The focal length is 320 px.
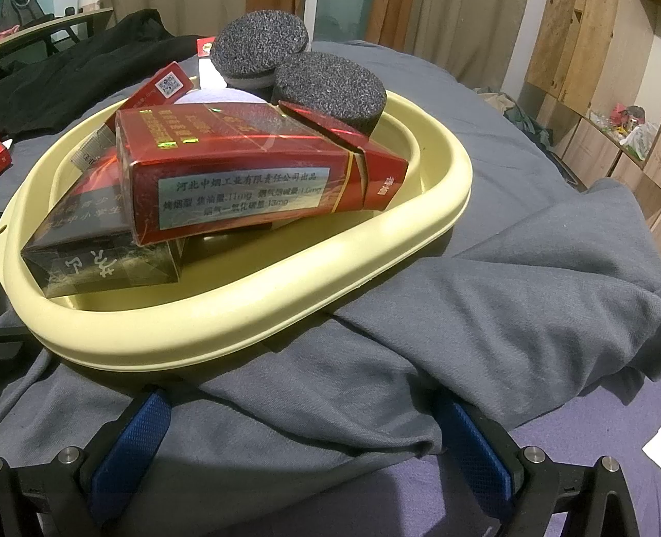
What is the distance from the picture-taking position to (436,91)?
36.4cm

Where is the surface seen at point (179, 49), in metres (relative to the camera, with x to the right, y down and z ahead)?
(-0.259, -0.413, 0.449)

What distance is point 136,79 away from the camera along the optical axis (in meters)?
0.397

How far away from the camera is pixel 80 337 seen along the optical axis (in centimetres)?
6.9

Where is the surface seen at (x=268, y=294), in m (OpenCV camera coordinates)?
(-0.016, 0.007, 0.084)

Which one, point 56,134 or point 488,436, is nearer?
point 488,436

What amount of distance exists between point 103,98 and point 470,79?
194.8cm

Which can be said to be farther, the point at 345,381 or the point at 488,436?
the point at 345,381

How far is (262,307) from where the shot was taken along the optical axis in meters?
0.083

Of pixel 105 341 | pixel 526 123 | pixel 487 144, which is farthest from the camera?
pixel 526 123

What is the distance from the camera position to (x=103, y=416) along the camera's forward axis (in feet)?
0.277

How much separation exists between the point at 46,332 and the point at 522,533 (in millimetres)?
139

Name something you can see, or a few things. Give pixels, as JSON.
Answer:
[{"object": "crumpled grey garment", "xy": [530, 280]}, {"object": "pale yellow basin", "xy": [247, 321]}, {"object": "red box", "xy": [242, 177]}]

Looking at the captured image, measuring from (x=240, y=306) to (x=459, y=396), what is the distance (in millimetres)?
74

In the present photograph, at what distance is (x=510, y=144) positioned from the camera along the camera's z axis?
0.281 meters

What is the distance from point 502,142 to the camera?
0.278 meters

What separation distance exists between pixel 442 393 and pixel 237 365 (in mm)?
70

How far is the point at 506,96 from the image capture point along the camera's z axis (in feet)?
4.627
